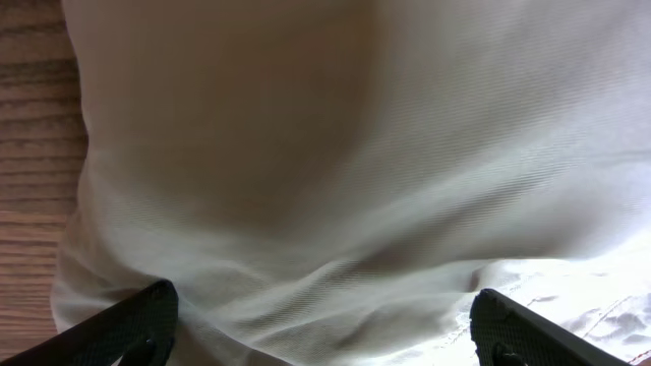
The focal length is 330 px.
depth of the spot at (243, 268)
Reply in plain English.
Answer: Relative to the camera, the spot at (243, 268) sits at a depth of 105 millimeters.
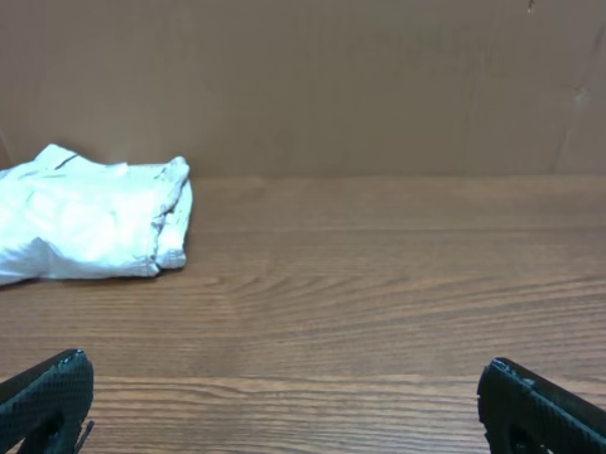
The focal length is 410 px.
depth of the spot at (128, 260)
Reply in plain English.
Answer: Relative to the camera, the spot at (128, 260) sits at a depth of 381 millimeters.
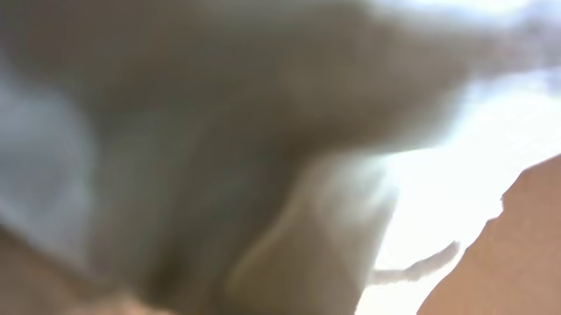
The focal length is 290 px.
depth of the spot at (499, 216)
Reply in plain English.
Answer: Relative to the camera, the spot at (499, 216) sits at a depth of 276 millimeters.
